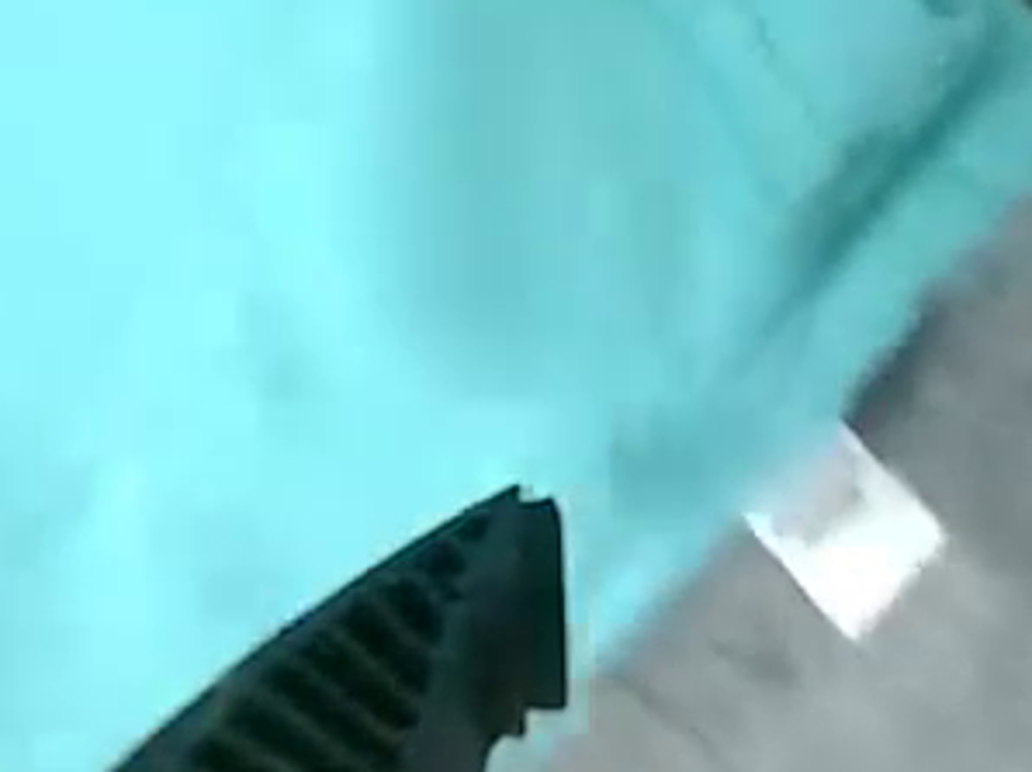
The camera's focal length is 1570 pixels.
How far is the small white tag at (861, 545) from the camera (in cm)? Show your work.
Real span ≈ 1.5 cm
Endpoints: (794, 479), (902, 586)
Apparent span = √((902 - 794)² + (586 - 479)²) = 152 px
Depth = focal length × real span / apparent span = 1570 × 1.5 / 152 = 15.5 cm
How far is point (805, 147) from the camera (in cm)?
13.6
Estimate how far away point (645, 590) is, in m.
0.155
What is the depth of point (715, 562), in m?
0.153
